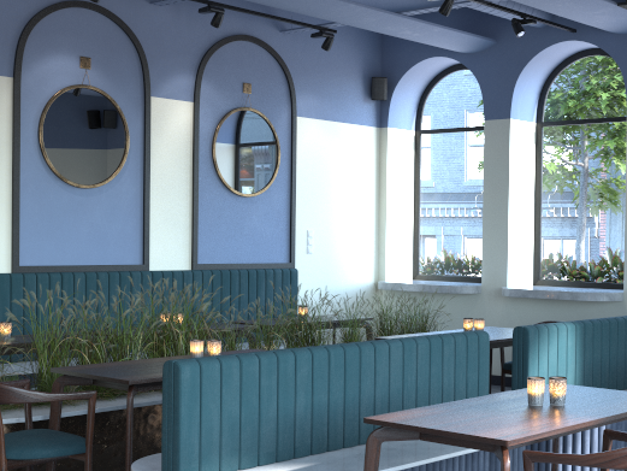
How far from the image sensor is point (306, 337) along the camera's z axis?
8.10m

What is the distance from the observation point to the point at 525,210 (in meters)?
10.8

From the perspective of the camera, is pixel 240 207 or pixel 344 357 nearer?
pixel 344 357

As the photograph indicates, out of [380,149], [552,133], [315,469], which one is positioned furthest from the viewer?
[380,149]

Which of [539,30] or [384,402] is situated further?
[539,30]

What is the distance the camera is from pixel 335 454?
4999mm

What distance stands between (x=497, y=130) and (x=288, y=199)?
87.2 inches

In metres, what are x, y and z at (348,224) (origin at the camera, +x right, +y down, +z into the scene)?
(0.38, -0.11, 11.41)

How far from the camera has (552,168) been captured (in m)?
10.8

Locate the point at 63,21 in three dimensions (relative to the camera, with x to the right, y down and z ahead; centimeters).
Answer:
(-202, -174, 896)

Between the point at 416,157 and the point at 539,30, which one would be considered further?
the point at 416,157

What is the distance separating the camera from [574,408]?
4.44 m

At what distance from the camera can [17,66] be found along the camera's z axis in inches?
341

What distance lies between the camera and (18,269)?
28.4 feet

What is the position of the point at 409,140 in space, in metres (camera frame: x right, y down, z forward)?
(1.08, -1.07, 11.96)

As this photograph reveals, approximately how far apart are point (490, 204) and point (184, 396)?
675 centimetres

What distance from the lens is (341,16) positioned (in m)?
9.33

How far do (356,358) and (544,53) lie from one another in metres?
6.07

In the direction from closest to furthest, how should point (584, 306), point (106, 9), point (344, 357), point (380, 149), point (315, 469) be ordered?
point (315, 469) → point (344, 357) → point (106, 9) → point (584, 306) → point (380, 149)

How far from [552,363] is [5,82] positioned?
15.9 feet

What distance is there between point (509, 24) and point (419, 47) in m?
1.16

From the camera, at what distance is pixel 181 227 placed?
9826 millimetres

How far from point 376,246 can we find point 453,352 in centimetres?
601
